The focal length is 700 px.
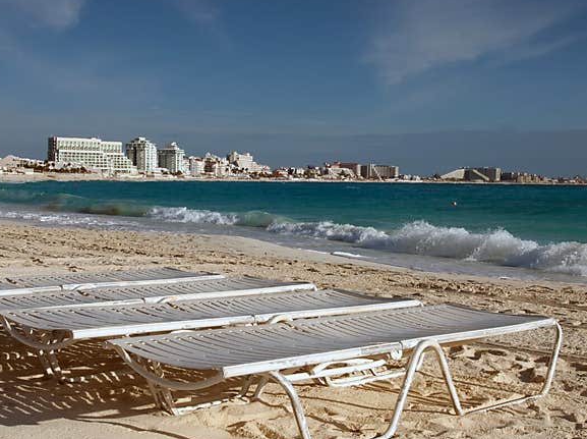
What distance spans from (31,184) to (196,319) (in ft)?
257

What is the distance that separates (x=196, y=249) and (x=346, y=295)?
966 cm

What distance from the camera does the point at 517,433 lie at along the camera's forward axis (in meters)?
3.94

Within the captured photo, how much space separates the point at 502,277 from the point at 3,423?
955 centimetres

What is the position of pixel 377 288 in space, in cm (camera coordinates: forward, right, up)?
(950, 114, -94)

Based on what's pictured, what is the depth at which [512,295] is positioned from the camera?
367 inches

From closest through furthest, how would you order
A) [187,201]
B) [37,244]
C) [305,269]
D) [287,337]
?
[287,337]
[305,269]
[37,244]
[187,201]

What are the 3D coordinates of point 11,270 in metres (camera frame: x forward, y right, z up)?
(9.72, -3.96, -0.72)

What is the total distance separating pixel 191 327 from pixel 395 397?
1.42 m

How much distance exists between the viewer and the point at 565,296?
9429 millimetres

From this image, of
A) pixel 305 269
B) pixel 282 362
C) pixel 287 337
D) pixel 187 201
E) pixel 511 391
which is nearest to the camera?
pixel 282 362

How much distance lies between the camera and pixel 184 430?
374cm

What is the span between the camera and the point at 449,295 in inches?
358

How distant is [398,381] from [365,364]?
98 centimetres

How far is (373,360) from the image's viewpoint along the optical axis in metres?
4.49

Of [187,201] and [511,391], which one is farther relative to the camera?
[187,201]

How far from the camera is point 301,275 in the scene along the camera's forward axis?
1068 cm

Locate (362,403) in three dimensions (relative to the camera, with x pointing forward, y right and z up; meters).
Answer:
(4.46, 0.44, -1.17)

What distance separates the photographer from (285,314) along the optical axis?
189 inches

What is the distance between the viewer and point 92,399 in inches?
165

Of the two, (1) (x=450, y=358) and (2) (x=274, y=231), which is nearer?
(1) (x=450, y=358)

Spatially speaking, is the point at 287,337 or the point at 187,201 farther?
the point at 187,201

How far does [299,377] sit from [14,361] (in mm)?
2468
